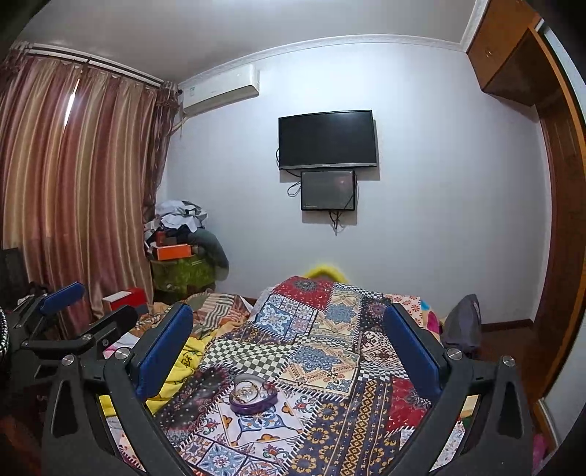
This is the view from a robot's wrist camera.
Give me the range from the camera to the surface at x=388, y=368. 51.1 centimeters.
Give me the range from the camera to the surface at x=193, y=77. 185.1 centimeters.
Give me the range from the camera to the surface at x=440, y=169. 129.4 centimeters.
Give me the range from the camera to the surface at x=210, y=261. 194.3 centimeters.
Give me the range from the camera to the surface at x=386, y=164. 144.3 centimeters.
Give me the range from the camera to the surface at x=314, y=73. 150.1 centimeters.
